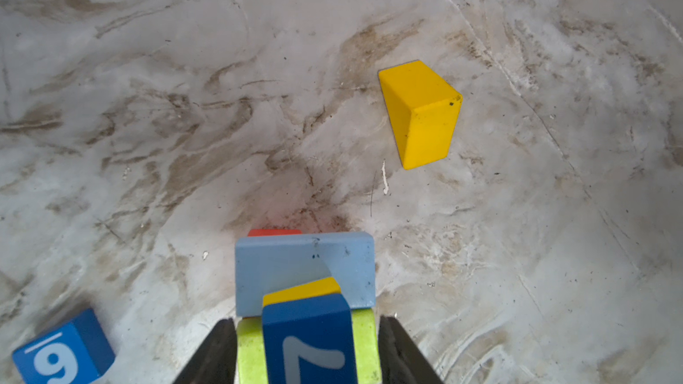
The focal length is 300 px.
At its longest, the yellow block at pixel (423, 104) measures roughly 57 millimeters.
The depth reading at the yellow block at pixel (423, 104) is 155 millimeters.
